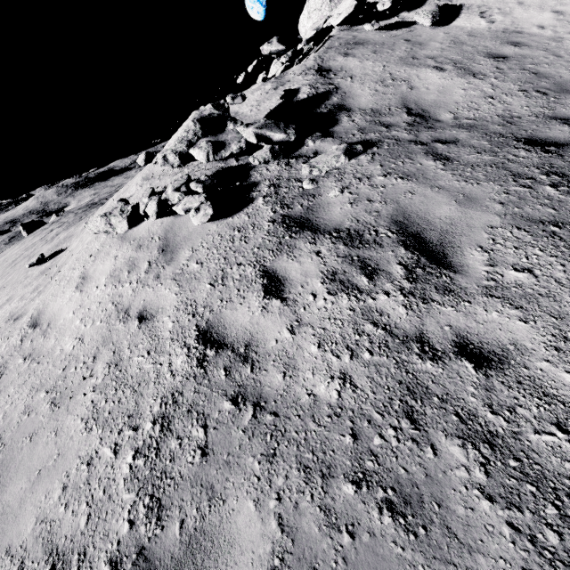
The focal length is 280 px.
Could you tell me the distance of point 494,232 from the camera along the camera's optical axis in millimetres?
3338

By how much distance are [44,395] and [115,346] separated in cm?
105

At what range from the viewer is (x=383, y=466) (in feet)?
7.23

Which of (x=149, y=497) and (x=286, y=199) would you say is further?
(x=286, y=199)

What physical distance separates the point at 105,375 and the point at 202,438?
1900 mm

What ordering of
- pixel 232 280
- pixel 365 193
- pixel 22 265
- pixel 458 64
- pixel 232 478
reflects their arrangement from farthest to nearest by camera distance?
pixel 22 265 → pixel 458 64 → pixel 365 193 → pixel 232 280 → pixel 232 478

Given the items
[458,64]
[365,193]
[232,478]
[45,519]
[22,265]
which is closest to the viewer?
[232,478]

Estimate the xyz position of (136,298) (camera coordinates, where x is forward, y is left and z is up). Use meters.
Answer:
(4.54, 2.36, -0.22)

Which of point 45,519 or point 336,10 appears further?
point 336,10

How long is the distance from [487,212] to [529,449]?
270cm

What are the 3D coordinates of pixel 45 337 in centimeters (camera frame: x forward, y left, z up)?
(486, 407, -89)

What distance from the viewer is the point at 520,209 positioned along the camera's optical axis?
3512 millimetres

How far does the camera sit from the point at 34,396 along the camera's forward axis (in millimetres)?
3898

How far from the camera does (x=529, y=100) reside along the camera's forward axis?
18.0 ft

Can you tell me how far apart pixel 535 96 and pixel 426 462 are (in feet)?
23.3

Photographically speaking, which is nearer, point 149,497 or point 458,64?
point 149,497

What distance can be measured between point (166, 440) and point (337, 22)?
13.7 metres

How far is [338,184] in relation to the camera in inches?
190

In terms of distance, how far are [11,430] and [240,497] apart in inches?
132

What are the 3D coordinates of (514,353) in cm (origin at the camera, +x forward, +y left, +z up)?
(249, -200, -60)

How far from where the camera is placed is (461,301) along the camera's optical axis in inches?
115

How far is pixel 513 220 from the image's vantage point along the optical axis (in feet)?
11.2

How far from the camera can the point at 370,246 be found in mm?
3748
